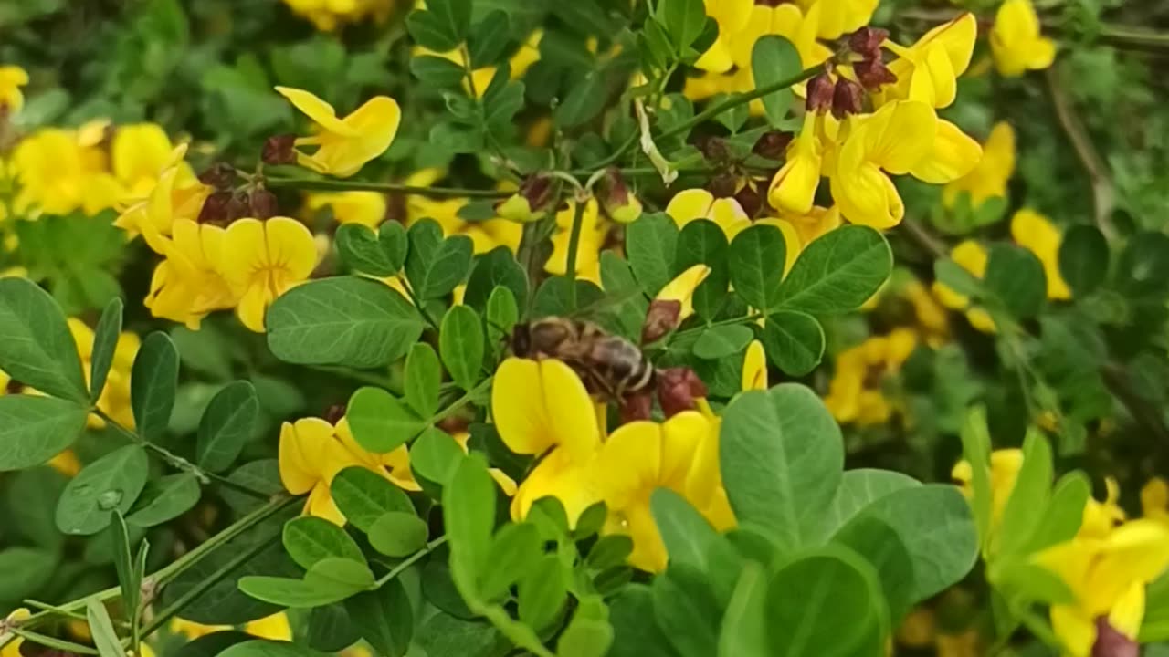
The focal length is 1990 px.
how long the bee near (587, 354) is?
1.3 cm
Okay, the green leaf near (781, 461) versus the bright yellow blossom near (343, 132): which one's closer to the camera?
the green leaf
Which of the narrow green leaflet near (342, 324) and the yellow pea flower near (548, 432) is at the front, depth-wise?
the yellow pea flower
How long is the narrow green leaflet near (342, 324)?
1.5 cm
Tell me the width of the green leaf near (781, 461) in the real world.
0.9 cm
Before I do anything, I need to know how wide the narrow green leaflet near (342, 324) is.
0.9 cm
